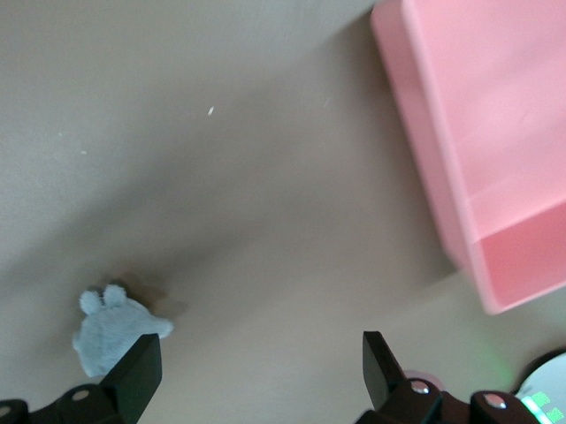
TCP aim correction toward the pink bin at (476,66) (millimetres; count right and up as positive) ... 201, 183
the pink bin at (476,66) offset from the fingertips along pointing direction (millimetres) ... 190
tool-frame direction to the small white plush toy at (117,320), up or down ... down
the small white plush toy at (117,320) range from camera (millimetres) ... 406
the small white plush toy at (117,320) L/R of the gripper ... left
